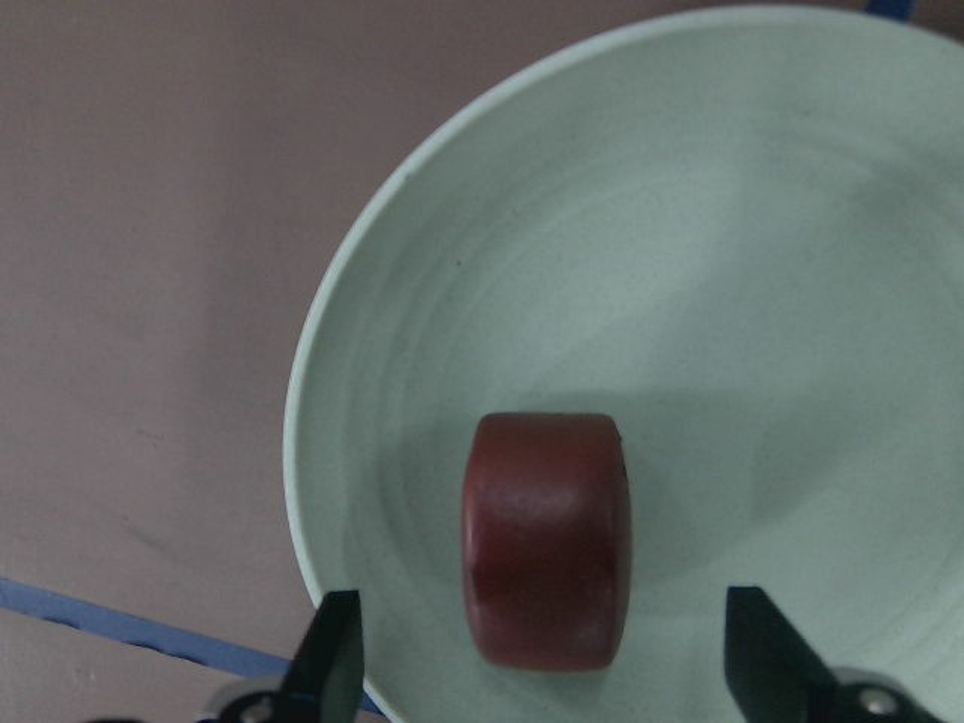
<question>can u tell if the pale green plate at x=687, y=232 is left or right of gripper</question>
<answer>Right</answer>
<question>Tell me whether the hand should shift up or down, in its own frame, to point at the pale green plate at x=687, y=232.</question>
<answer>Up</answer>
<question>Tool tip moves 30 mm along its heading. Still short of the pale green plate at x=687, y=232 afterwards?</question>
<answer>No</answer>
